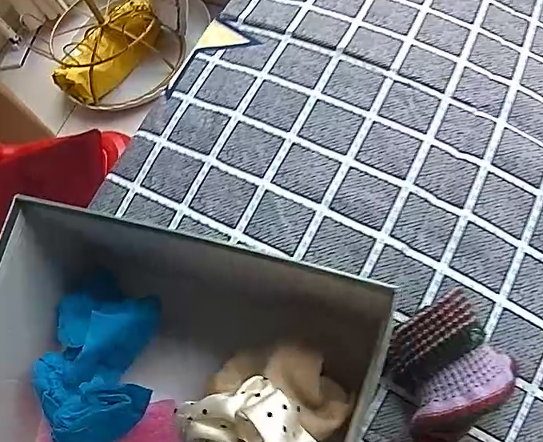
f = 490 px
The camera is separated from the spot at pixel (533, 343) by 26.6 centimeters.
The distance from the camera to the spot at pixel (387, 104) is 33.5 centimeters.
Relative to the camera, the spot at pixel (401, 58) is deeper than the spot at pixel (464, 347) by 11.4 centimeters.
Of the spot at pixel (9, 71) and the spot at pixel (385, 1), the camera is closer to the spot at pixel (385, 1).
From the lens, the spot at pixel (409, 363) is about 24.6 centimeters away.
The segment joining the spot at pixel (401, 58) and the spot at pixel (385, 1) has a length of 6.2 centimeters.
